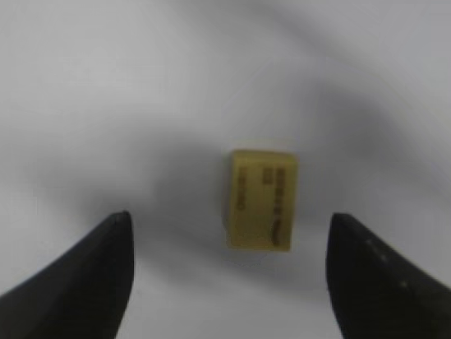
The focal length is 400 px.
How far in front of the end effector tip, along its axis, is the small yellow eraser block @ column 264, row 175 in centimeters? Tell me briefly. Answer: The small yellow eraser block @ column 264, row 175: 2.1 cm.
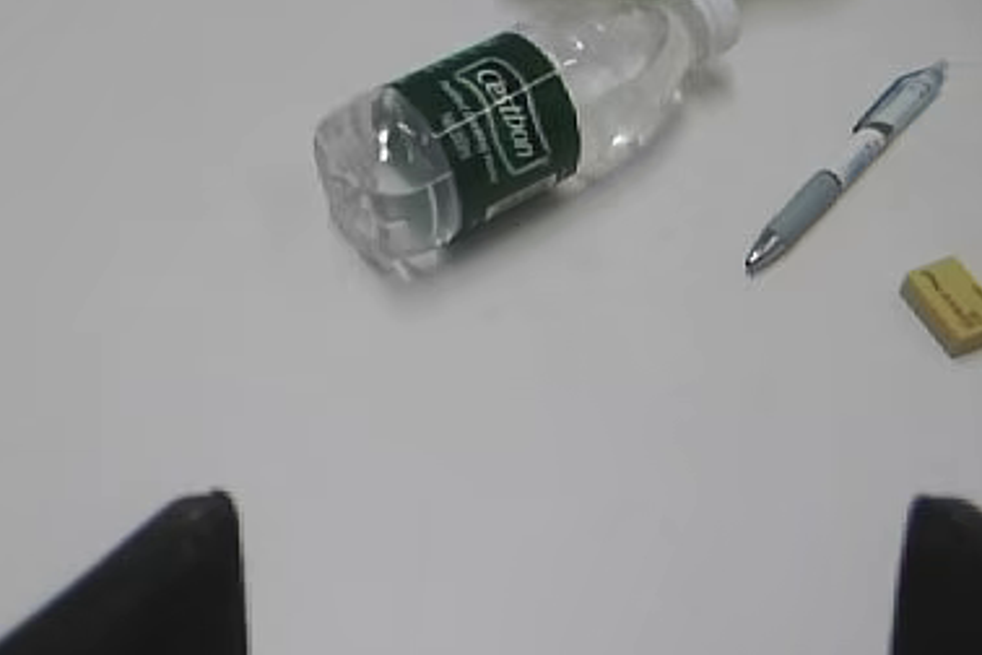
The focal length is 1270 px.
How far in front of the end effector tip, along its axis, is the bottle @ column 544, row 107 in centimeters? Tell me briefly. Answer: The bottle @ column 544, row 107: 32.9 cm.
